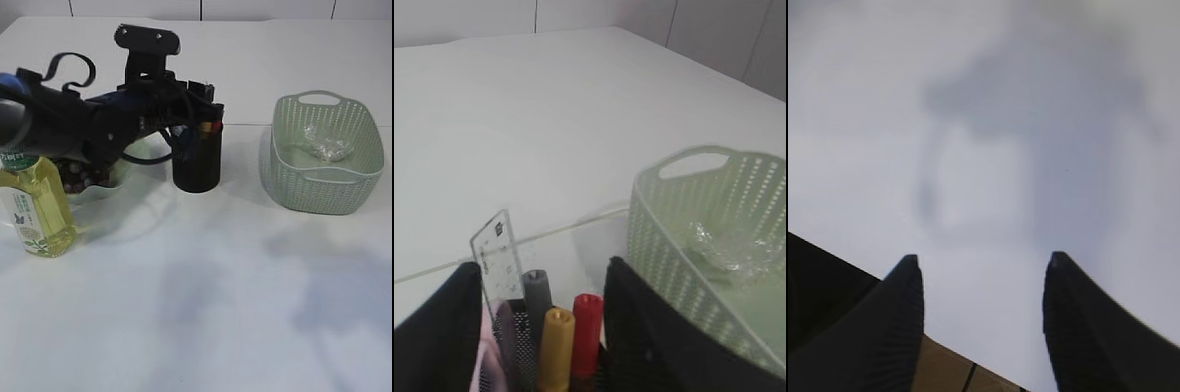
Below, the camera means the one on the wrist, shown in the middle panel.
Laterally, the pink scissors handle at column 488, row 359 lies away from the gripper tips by 2.1cm to the left.
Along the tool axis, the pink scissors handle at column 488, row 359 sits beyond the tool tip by 2.4cm.
